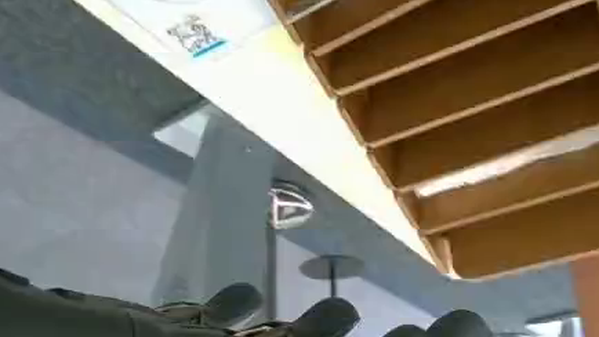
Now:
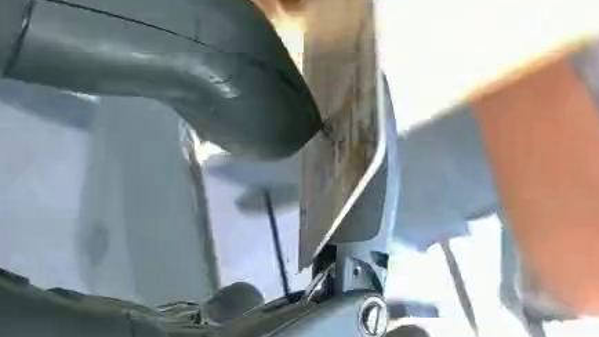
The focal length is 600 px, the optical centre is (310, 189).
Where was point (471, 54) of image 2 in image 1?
hidden
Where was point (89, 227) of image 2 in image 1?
[170, 280]
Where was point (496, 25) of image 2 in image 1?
out of view
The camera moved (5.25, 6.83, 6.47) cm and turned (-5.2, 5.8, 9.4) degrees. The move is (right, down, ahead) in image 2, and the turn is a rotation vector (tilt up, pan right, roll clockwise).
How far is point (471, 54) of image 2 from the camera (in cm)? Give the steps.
Match in image 1: hidden, so can't triangulate
Estimated depth ≈ 52.3 cm
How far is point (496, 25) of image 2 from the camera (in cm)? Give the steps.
Match in image 1: out of view, so can't triangulate
Estimated depth ≈ 49.3 cm
